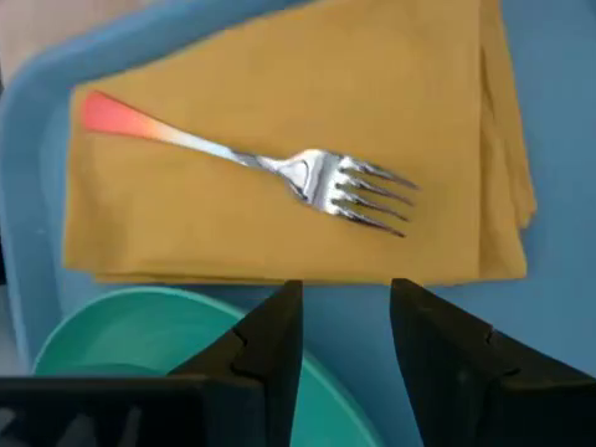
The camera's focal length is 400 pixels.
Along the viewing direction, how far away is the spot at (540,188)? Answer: The depth is 0.144 meters.
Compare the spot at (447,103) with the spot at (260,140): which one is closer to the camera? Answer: The spot at (447,103) is closer to the camera.
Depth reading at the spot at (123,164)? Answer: The camera is 0.222 meters from the spot at (123,164).
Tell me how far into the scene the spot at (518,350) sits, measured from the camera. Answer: Roughly 0.065 meters from the viewpoint.
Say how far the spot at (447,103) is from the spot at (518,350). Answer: Roughly 0.101 meters.
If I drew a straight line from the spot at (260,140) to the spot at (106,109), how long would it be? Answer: Roughly 0.100 meters in a straight line.
